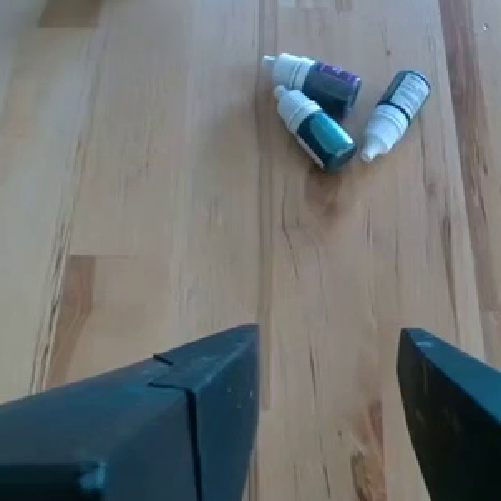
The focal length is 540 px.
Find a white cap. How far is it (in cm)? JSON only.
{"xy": [387, 123], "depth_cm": 24.4}
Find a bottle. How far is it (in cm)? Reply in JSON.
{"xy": [405, 95], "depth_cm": 24.7}
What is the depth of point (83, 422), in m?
0.054
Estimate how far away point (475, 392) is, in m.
0.075
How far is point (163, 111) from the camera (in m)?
0.261
